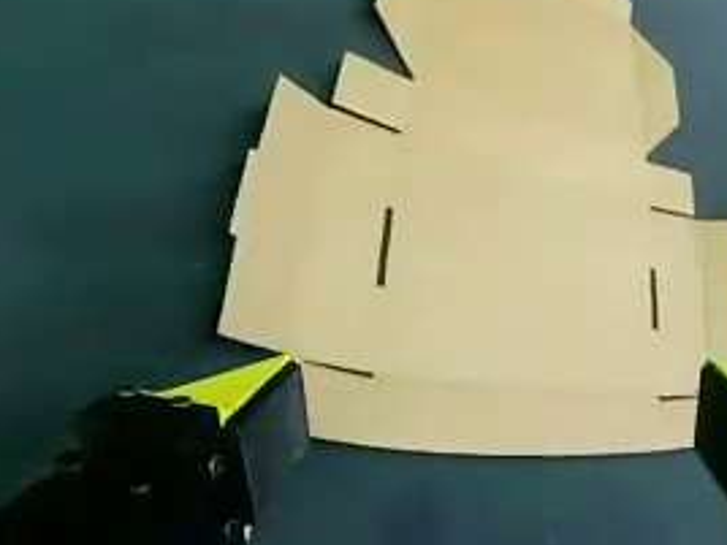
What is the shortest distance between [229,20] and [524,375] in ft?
0.875

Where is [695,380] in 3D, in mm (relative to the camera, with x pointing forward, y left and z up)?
(347, -223, -85)

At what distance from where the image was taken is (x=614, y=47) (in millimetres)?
404

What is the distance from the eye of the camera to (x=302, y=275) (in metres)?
0.287

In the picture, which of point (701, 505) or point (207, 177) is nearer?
point (207, 177)

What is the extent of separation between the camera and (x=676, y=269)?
0.366 metres

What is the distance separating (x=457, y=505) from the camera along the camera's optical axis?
11.16 inches

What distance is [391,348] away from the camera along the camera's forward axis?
292 millimetres

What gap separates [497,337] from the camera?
1.024 ft

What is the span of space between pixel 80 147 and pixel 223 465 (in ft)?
0.804

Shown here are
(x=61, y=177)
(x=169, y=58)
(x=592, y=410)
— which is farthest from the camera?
(x=592, y=410)

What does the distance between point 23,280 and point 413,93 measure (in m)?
0.247

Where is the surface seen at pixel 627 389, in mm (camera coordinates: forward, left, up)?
(329, -161, -79)

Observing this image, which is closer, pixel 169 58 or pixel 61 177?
pixel 61 177

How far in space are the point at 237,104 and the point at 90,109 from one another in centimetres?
8.3

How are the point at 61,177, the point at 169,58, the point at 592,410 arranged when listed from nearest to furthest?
the point at 61,177 < the point at 169,58 < the point at 592,410

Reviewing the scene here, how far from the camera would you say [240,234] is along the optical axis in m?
0.275

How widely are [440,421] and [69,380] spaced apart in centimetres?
18.5

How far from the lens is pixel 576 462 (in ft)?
1.012

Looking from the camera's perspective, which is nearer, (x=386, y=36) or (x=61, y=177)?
(x=61, y=177)

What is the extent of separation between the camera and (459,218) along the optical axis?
0.322 metres

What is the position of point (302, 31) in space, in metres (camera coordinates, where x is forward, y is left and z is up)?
(0.323, 0.042, 0.142)

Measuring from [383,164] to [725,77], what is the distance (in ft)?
1.263
